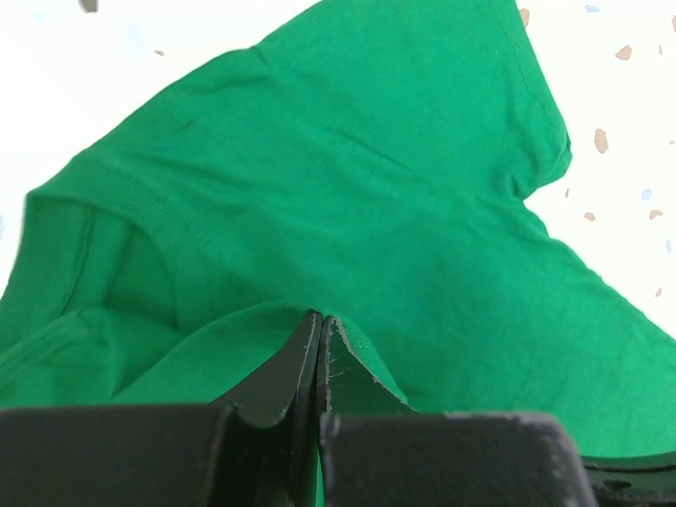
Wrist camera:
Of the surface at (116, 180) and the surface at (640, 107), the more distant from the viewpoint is the surface at (640, 107).
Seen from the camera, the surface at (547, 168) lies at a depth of 292 millimeters.
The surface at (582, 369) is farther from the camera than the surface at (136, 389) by 139 millimeters.
